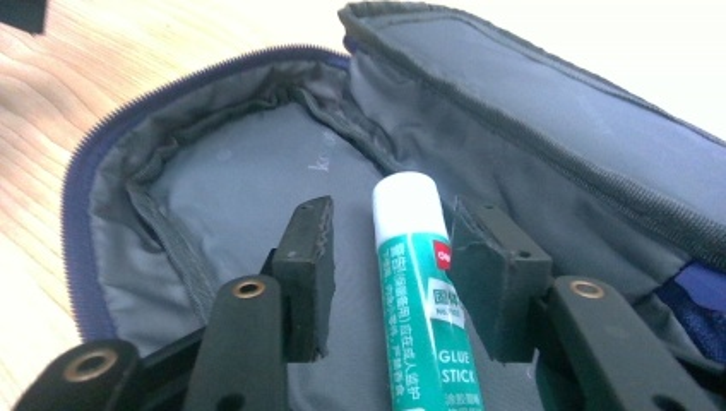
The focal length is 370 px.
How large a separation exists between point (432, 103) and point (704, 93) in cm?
15.9

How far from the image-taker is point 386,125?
17.4cm

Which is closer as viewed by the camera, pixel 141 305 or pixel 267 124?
pixel 141 305

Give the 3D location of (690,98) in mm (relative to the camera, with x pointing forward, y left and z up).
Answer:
(196, -174, 57)

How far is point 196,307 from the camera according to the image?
13.3cm

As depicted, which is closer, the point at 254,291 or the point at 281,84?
the point at 254,291

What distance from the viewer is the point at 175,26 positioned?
0.863ft

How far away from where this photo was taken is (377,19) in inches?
7.52

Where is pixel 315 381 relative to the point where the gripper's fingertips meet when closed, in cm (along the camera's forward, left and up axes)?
(0.7, 2.4, -5.0)

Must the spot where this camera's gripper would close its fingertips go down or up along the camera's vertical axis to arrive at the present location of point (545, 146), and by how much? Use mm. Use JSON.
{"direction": "up", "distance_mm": 27}

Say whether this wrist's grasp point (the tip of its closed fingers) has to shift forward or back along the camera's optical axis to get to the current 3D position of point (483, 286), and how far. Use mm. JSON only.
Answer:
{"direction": "back", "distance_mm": 35}

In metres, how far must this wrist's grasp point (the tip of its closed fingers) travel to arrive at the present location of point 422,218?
0.02

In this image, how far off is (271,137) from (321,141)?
25mm

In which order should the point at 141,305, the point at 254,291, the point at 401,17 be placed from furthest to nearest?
the point at 401,17
the point at 141,305
the point at 254,291

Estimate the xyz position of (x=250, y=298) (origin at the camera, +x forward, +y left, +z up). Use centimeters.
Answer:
(6.5, 1.9, -1.6)

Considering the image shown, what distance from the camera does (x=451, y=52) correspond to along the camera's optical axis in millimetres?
176

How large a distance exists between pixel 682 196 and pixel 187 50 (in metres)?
0.27

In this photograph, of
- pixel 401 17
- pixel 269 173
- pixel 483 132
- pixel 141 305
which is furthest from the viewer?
pixel 401 17

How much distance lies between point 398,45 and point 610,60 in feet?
0.46

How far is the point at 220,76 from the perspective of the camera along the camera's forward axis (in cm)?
16.6

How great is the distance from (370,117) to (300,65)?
0.04m

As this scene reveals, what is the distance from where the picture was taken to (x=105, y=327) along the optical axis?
0.355 feet

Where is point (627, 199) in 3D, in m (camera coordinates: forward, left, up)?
(0.112, -0.080, 0.002)

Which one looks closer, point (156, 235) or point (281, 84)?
point (156, 235)

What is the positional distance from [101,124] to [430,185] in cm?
12.9

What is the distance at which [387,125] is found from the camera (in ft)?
0.57

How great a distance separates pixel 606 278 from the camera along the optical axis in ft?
0.38
